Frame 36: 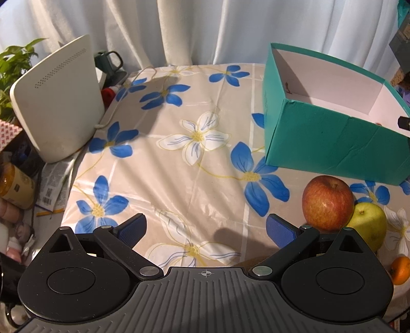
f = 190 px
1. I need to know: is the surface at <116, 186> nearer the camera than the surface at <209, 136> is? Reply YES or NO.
YES
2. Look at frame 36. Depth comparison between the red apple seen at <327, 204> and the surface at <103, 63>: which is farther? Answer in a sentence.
Comparing the surface at <103, 63> and the red apple seen at <327, 204>, the more distant object is the surface at <103, 63>.
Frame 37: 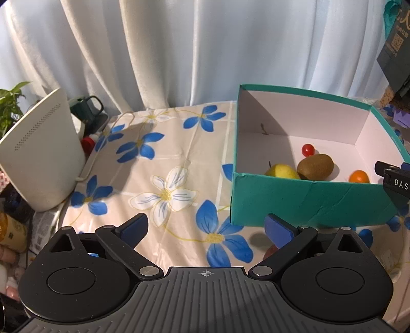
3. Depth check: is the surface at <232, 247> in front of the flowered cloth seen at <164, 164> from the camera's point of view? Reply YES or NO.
YES
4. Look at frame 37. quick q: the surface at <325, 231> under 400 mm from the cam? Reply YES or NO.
YES
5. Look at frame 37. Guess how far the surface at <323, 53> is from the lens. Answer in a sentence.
From the lens, the surface at <323, 53> is about 375 mm away.
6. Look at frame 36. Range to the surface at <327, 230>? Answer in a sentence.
The range from the camera to the surface at <327, 230> is 165 mm.
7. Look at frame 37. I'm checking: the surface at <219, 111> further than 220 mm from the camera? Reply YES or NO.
YES
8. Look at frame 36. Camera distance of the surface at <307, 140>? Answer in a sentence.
The range from the camera to the surface at <307, 140> is 199 mm.
